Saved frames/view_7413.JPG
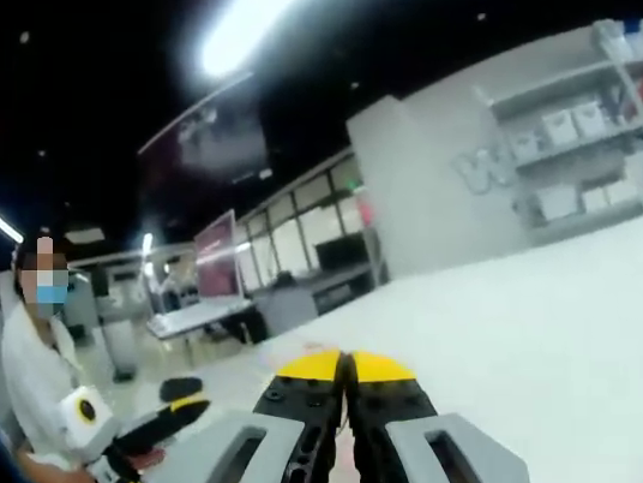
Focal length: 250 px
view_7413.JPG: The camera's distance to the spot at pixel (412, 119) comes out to 8.5 ft.
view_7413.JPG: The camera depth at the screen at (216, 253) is 2.4 ft.
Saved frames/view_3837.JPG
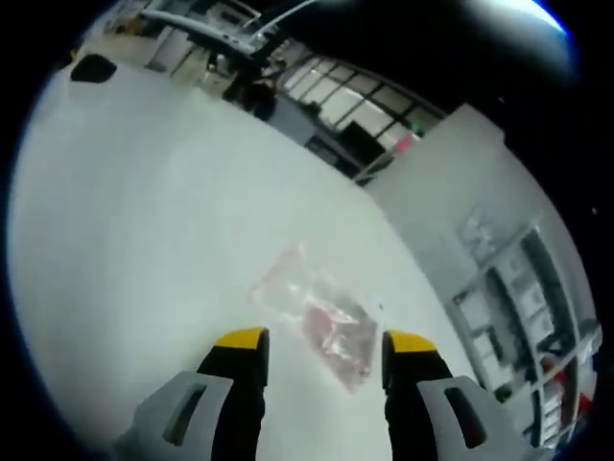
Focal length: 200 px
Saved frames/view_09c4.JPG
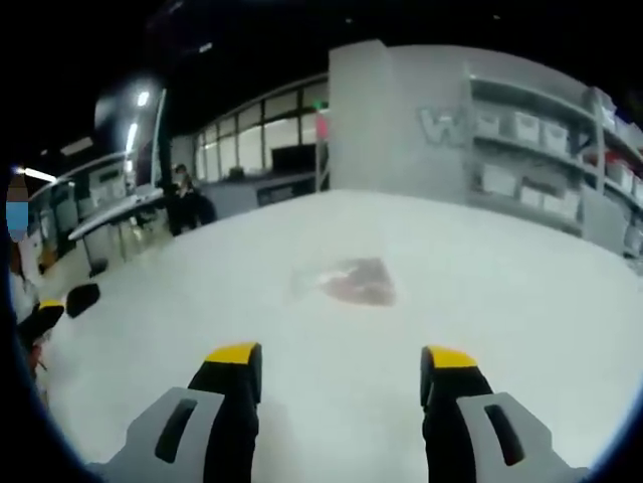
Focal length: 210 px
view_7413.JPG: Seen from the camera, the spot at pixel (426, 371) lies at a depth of 1.0 ft.
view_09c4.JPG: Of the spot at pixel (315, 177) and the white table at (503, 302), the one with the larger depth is the spot at pixel (315, 177).
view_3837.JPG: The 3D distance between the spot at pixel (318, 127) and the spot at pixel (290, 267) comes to 6.7 ft.
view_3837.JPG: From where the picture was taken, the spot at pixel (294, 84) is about 14.5 ft away.
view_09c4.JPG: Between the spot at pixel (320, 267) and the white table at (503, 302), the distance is 0.9 ft.
